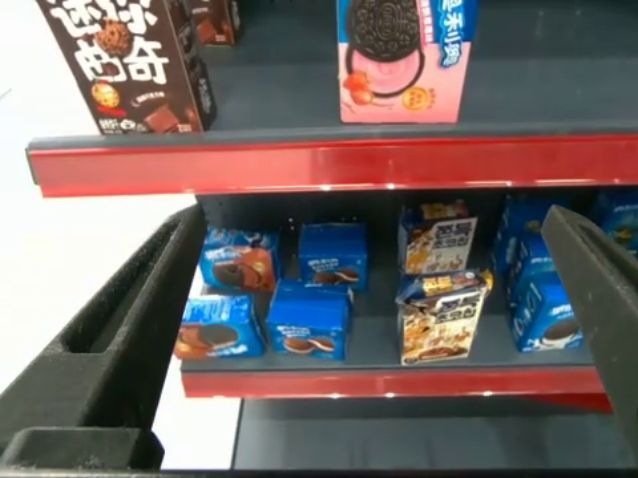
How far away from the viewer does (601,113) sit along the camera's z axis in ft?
1.102

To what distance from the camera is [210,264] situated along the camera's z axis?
0.700m

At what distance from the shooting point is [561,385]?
616mm

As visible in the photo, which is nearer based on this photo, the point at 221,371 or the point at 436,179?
the point at 436,179

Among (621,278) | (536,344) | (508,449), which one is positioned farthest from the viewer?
(508,449)

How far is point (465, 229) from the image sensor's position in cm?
62.2

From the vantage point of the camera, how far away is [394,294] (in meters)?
0.706

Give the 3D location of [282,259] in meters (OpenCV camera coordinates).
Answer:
(-0.062, 0.036, 0.751)

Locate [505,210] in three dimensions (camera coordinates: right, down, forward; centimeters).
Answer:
(29.5, -4.5, 68.2)

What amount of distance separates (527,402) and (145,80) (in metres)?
0.974

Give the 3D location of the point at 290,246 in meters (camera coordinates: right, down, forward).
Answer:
(-0.049, 0.013, 0.762)

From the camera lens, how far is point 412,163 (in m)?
0.339

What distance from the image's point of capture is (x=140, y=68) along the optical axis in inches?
12.36

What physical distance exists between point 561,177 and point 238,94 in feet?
0.915

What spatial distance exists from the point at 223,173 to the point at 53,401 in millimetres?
293

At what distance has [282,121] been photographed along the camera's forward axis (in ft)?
1.180

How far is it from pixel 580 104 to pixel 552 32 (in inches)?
5.47

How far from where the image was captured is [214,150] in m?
0.343

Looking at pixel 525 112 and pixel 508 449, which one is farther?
pixel 508 449

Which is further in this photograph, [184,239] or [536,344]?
[536,344]

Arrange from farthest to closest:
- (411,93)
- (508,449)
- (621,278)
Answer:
(508,449) → (411,93) → (621,278)

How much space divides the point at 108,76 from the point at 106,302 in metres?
0.284

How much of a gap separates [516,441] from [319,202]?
0.657m
